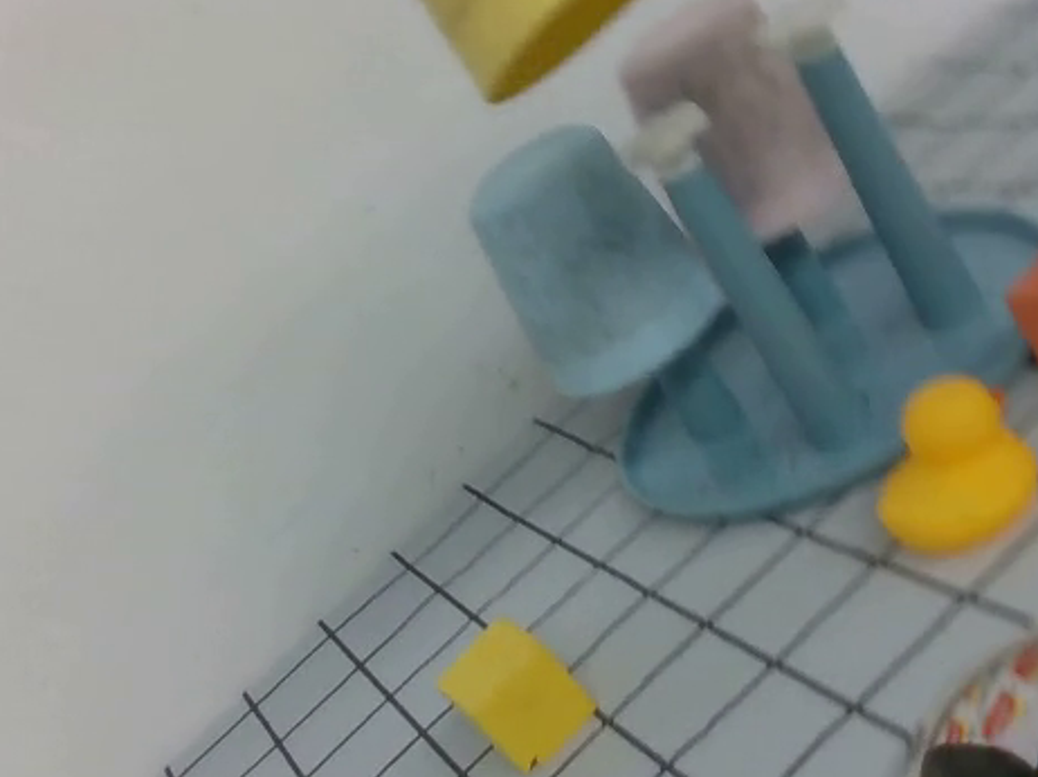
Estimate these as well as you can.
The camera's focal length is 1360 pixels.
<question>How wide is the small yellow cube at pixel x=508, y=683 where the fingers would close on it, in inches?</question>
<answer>1.9 inches</answer>
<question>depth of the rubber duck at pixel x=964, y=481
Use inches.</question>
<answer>16.6 inches</answer>
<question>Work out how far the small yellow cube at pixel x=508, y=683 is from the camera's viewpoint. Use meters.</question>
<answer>0.461 meters</answer>
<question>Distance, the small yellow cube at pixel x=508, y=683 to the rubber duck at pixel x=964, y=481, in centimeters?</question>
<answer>16.0 centimeters</answer>
